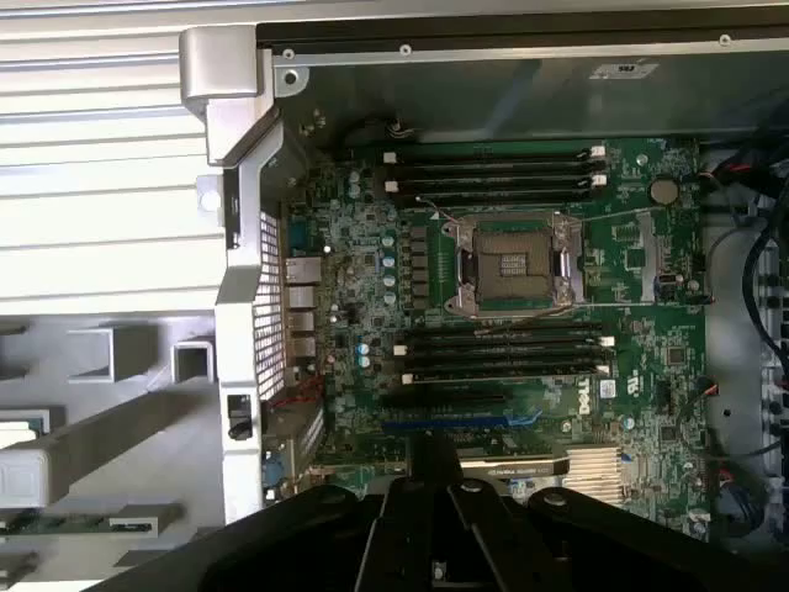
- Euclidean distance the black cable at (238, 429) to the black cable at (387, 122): 8.5 inches
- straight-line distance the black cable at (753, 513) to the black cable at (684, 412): 3.7 inches
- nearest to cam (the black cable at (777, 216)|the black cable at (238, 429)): the black cable at (238, 429)
